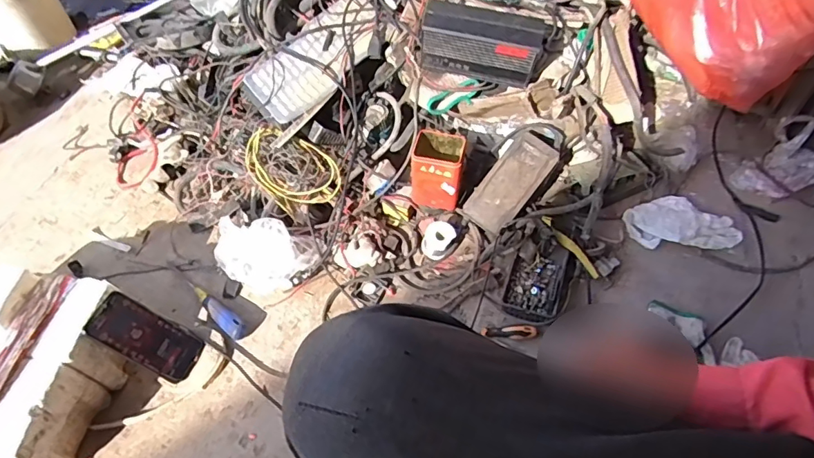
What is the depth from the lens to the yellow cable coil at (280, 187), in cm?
96.5
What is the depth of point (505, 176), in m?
0.90
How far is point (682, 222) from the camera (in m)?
0.87
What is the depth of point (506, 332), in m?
0.81
